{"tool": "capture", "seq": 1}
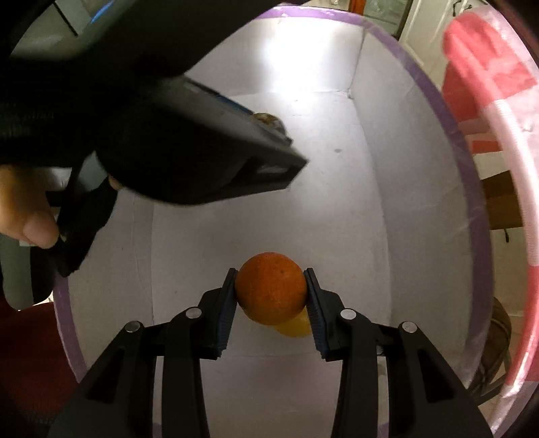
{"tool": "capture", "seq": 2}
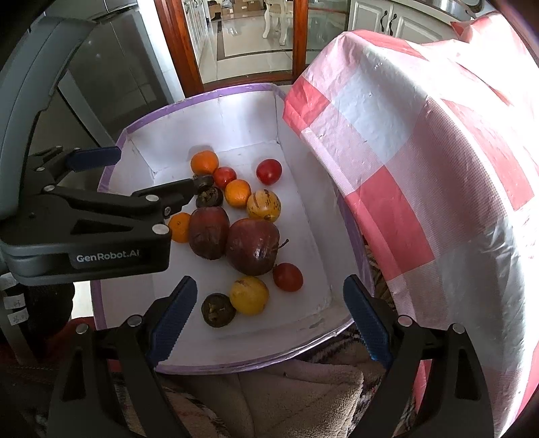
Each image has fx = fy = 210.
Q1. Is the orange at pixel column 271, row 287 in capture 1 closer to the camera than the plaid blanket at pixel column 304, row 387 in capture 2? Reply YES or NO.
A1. YES.

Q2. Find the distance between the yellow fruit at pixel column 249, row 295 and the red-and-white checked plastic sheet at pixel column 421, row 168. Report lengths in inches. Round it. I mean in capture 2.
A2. ~8 inches.

